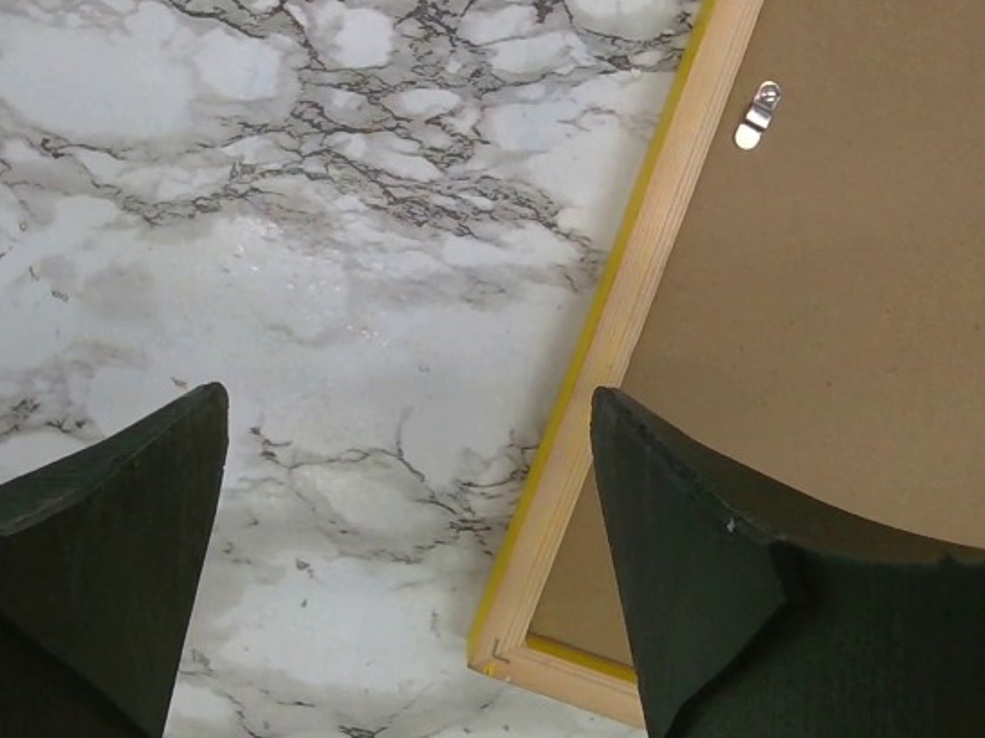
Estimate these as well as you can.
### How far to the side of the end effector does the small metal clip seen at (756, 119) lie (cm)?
Right 11.3cm

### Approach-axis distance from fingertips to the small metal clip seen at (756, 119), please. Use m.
About 0.120m

